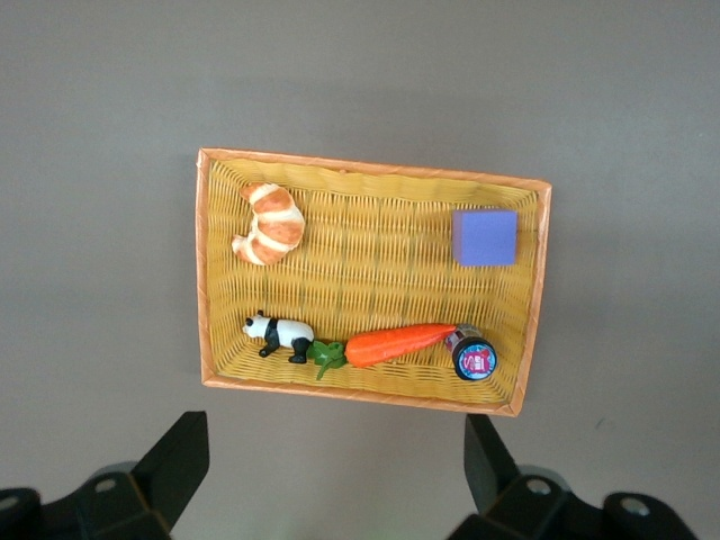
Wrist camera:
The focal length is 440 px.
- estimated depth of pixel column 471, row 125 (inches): 20.8
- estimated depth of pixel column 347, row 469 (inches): 24.6
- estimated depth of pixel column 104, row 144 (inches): 21.3
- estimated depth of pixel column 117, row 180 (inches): 21.6
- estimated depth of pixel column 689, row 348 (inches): 22.8
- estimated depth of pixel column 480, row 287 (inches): 22.0
